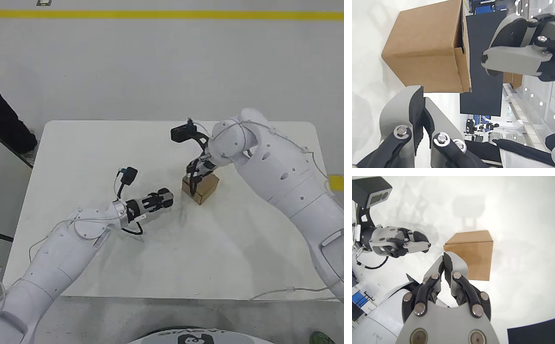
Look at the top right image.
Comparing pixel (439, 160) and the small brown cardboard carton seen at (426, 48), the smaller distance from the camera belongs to pixel (439, 160).
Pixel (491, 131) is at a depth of 271.7 inches.
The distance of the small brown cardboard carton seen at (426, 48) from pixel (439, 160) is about 4.3 inches.
